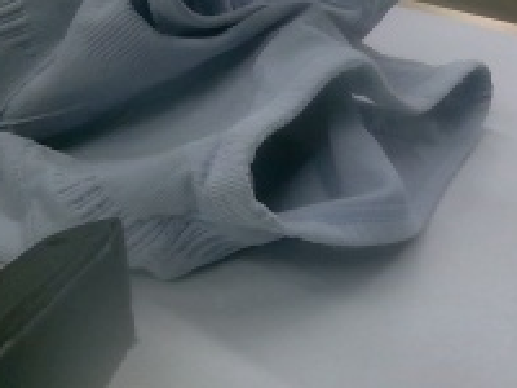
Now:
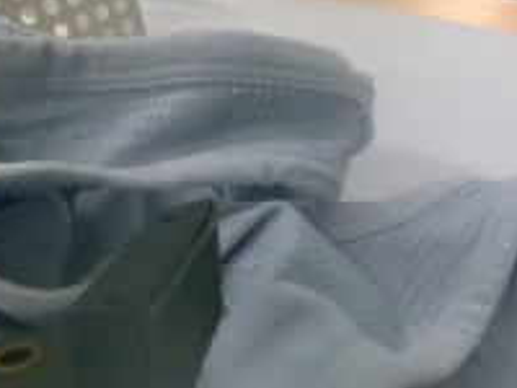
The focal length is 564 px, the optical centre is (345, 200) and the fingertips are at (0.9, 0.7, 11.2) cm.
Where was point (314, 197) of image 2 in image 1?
[358, 12]
